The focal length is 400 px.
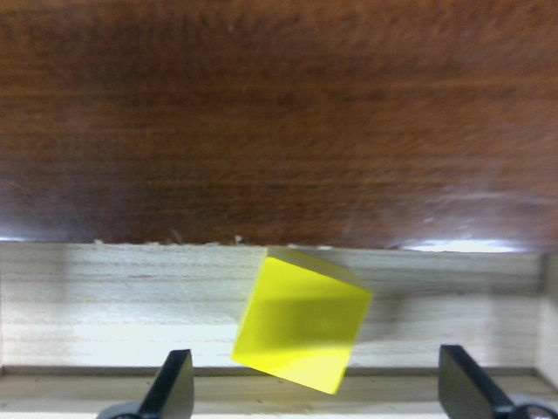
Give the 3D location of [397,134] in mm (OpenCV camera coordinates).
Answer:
(40, -26, 138)

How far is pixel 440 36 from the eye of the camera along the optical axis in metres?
0.138

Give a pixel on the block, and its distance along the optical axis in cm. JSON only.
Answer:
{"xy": [301, 323], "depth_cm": 18.9}

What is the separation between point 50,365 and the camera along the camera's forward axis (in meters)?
0.230

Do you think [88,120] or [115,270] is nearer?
[88,120]

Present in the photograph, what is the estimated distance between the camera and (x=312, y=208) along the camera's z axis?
0.455 ft

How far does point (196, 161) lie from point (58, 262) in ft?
0.454

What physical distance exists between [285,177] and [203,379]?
149 millimetres

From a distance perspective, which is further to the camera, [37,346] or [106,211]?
[37,346]

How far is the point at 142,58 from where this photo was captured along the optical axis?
0.441 ft

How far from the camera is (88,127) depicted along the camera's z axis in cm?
13.5

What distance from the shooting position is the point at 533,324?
234 millimetres

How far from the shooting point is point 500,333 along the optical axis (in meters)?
0.235

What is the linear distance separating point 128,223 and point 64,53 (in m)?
0.060

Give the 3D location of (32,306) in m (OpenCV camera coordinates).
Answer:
(-0.140, 0.054, 0.227)

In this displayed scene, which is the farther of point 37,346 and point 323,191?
point 37,346

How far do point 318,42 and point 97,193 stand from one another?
0.090 meters

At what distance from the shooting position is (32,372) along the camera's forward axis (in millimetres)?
230
